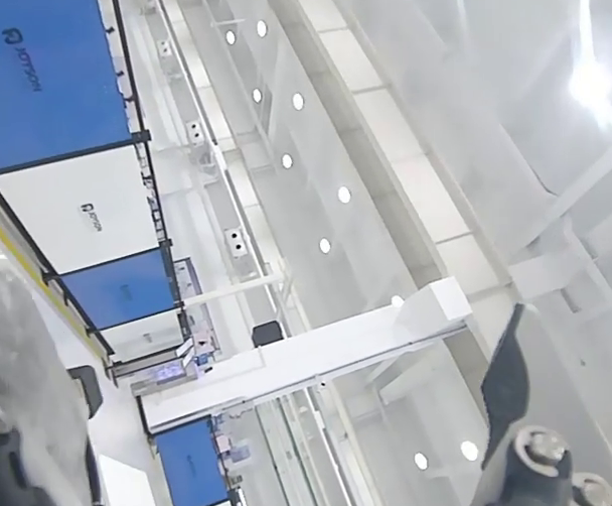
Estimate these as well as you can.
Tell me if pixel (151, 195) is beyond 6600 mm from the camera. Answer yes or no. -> no
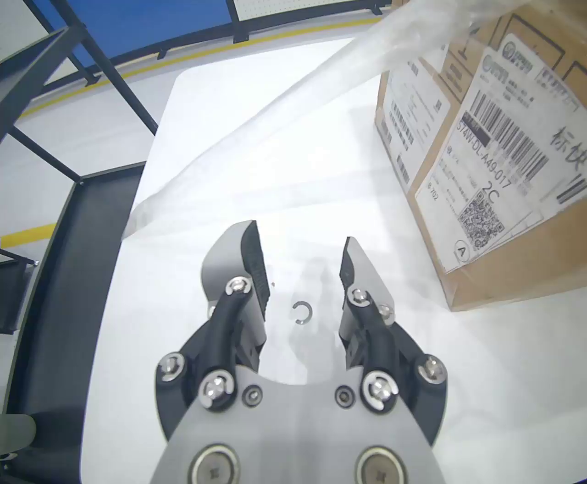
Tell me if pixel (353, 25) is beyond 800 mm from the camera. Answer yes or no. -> yes
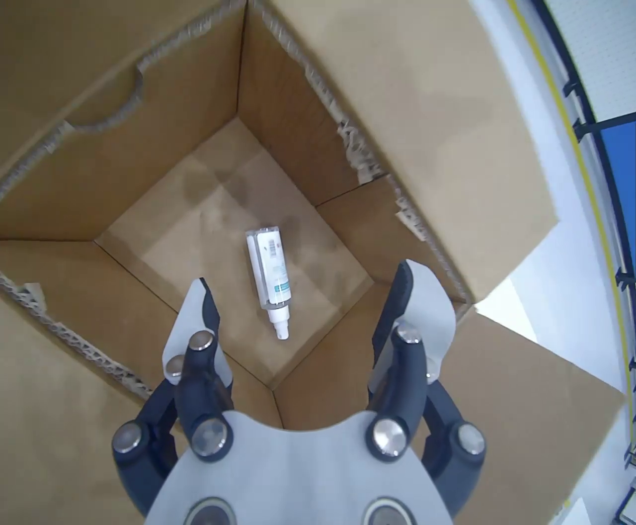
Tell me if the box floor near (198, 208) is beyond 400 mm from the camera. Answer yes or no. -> no
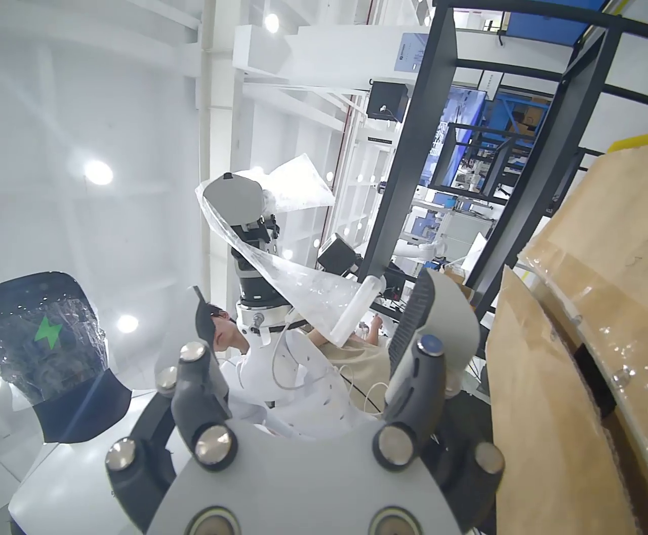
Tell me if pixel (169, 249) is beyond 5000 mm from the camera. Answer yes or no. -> no
